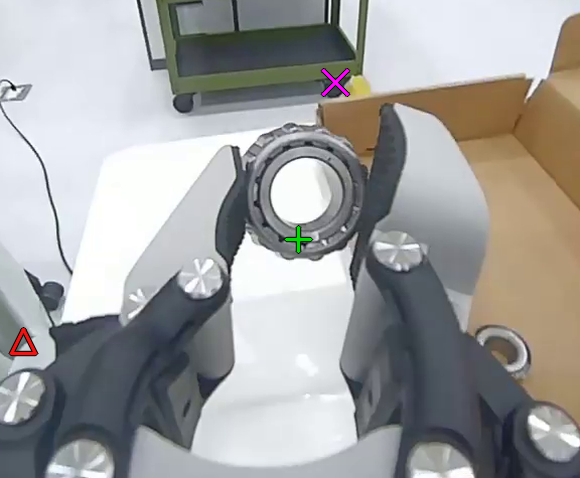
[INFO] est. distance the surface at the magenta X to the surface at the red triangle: 120cm.
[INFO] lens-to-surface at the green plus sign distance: 12cm.
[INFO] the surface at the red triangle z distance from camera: 73cm.
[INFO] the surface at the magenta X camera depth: 157cm.
